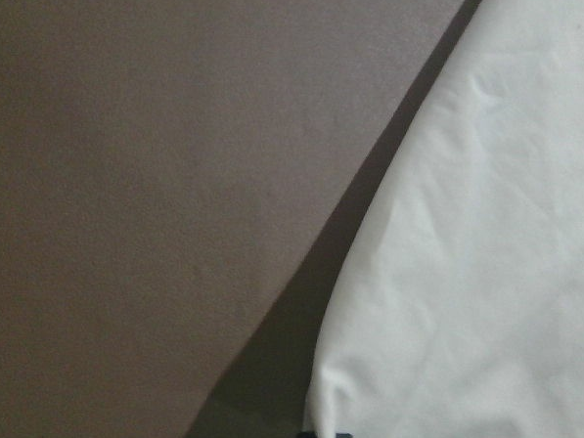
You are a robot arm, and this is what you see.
[INFO] camera-to-surface at (166, 145) distance: 0.152 m.
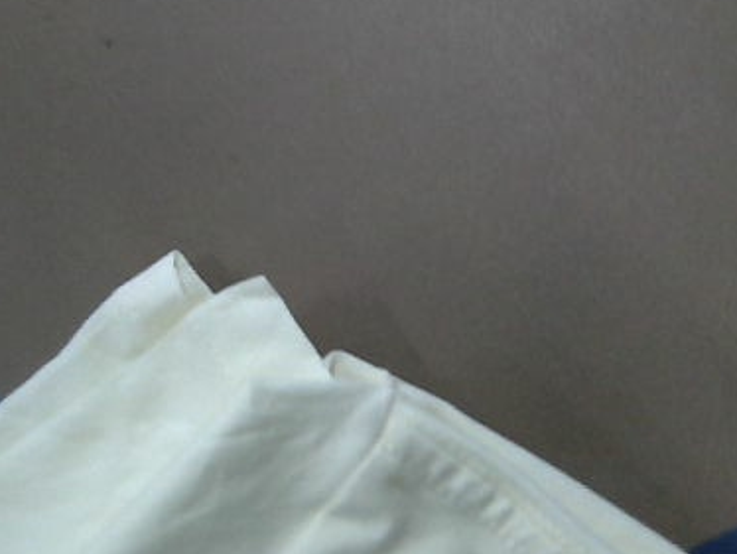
[INFO] camera-to-surface at (0, 351) distance: 0.239 m.
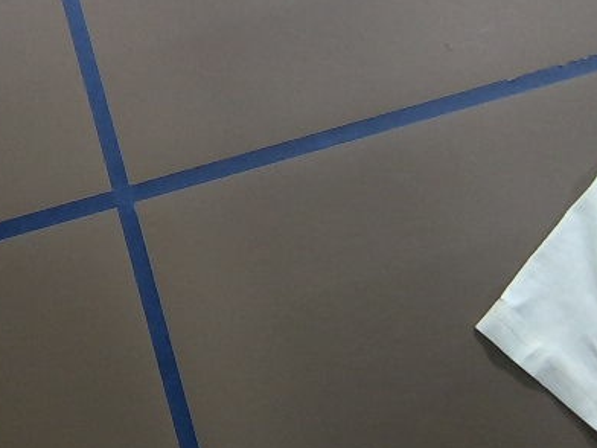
[INFO] camera-to-surface at (35, 80) distance: 0.392 m.
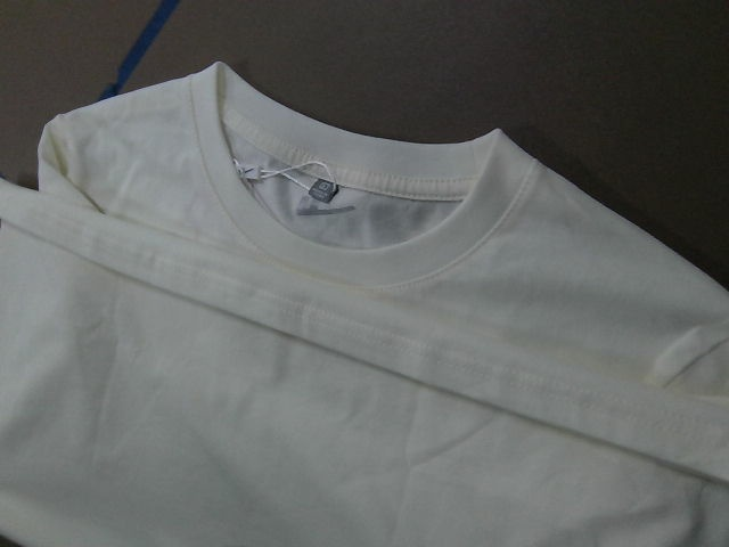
[INFO] camera-to-surface at (374, 522) distance: 0.298 m.
